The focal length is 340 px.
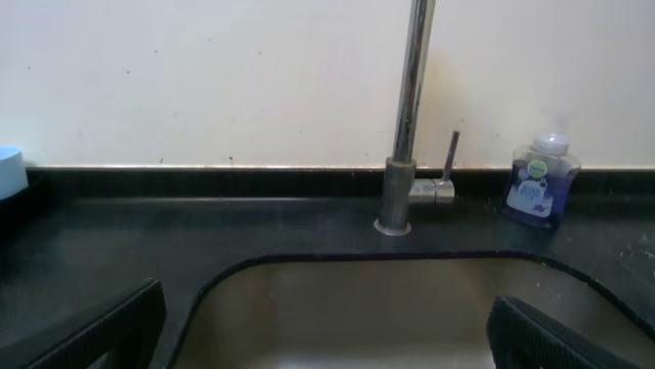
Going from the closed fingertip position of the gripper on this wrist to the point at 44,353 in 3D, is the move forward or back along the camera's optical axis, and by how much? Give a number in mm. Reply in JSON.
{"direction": "back", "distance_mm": 40}

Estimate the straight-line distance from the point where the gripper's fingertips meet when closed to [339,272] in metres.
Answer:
0.25

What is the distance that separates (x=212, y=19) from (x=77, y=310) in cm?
30.5

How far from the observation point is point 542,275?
1.145 feet

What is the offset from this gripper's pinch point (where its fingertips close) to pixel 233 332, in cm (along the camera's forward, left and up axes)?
(20.0, 8.4, -10.0)

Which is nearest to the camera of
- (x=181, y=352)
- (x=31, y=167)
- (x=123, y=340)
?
(x=123, y=340)

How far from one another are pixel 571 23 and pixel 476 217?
0.25m

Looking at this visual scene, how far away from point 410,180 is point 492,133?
0.543ft

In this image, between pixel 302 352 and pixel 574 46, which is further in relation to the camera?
pixel 574 46

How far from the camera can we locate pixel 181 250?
13.36 inches

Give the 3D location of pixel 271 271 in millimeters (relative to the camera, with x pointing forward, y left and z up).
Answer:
(333, 56, -82)

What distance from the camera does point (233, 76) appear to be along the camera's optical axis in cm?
38.5

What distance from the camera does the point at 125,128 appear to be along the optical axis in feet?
1.32

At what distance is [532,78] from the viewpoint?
1.350ft

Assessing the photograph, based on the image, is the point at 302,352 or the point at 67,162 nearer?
the point at 302,352

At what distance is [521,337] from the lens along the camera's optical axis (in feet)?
0.27

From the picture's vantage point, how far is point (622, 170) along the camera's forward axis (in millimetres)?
447

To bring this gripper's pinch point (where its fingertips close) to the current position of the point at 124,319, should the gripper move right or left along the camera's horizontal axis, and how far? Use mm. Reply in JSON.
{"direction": "left", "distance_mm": 48}

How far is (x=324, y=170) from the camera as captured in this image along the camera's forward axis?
426 millimetres

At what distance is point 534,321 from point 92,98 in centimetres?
46.7

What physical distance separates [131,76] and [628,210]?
636 mm

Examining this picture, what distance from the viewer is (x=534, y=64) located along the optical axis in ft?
1.33

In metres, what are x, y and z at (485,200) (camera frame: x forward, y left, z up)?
(0.449, -0.213, -0.016)

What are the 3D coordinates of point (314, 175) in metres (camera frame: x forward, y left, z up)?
(0.426, 0.017, 0.016)

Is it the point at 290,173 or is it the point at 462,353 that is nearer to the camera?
the point at 462,353

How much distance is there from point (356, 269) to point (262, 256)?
96 mm

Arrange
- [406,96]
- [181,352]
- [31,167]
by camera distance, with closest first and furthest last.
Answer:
[181,352] → [406,96] → [31,167]
